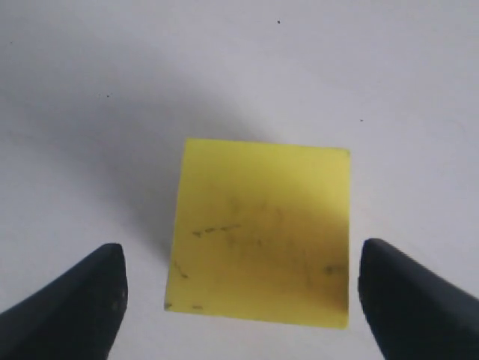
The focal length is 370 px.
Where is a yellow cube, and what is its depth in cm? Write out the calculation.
Location: (260, 253)
Endpoints: (255, 319), (270, 144)
Size in the image = sqrt((270 - 255)**2 + (319 - 144)**2) = 176 px
Real size ~ 5.9 cm
Depth = focal length * real size / size in the image = 370 * 5.9 / 176 = 12.4 cm
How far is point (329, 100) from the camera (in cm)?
19.9
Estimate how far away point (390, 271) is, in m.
0.099
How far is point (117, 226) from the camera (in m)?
0.190
